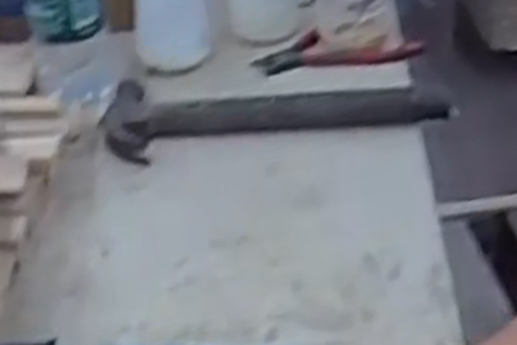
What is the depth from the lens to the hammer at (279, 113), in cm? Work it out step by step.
Opposite edges: (106, 109), (449, 117)
Physical size across the view ≈ 27.9 cm
Size in the image = sqrt((449 - 106)^2 + (117 - 109)^2) = 343 px
Focal length ≈ 1070 px
Distance = focal length * physical size / size in the image = 1070 * 27.9 / 343 = 87.0 cm
